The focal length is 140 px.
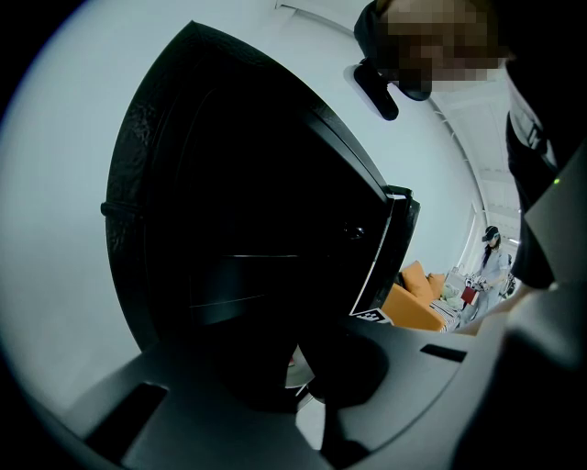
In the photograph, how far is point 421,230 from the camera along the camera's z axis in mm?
1232

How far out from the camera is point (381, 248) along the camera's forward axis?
0.796 ft

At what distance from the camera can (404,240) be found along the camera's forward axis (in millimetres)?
226
